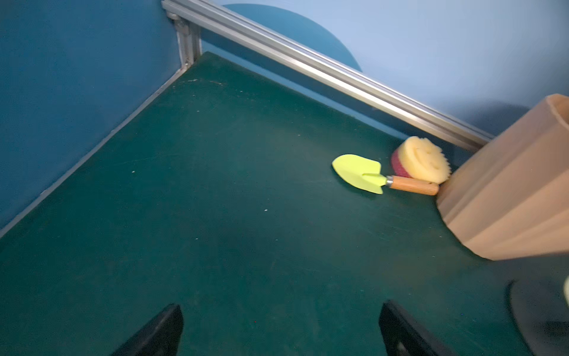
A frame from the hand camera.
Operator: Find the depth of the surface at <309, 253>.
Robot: 270 millimetres.
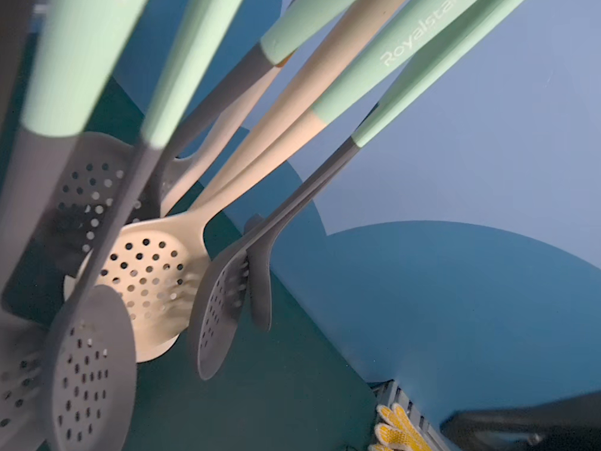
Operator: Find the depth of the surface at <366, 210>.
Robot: 588 millimetres.
